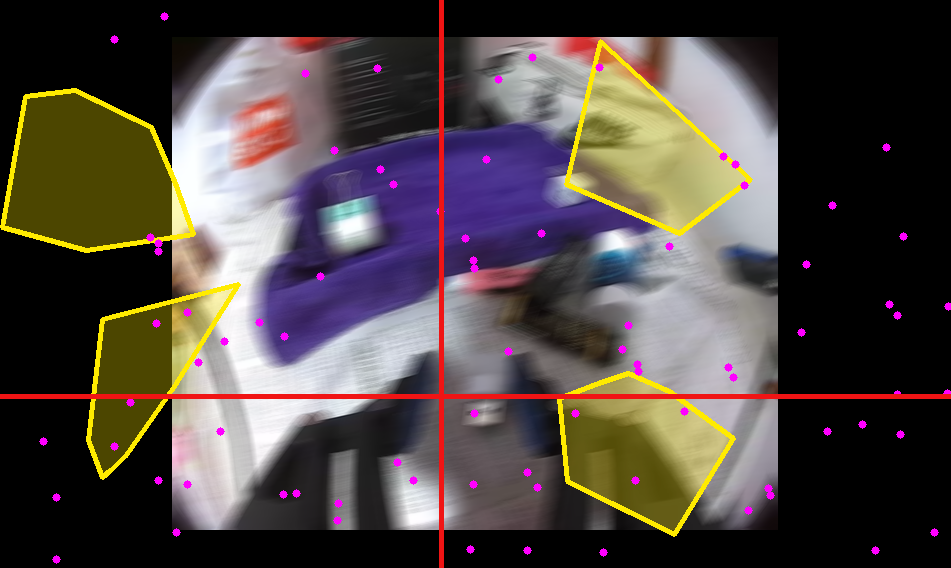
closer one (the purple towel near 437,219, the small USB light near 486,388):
small USB light
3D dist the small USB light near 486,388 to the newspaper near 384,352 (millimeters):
68
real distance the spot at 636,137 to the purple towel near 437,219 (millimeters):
364
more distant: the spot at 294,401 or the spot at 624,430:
spot at 294,401
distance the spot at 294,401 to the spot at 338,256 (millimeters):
116
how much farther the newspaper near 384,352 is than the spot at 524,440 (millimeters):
28
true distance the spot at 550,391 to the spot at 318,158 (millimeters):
397
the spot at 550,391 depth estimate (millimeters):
84
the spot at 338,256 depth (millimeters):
165
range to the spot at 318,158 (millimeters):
245
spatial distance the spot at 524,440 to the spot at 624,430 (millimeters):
58
